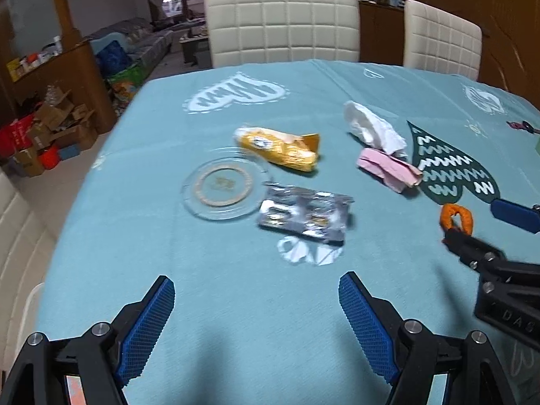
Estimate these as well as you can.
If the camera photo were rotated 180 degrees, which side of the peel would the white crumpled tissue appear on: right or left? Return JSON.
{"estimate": "right"}
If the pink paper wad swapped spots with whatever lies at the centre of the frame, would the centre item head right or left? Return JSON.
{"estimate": "right"}
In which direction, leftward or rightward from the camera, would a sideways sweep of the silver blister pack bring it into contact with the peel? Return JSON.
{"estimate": "rightward"}
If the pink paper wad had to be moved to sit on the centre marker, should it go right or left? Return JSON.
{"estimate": "left"}
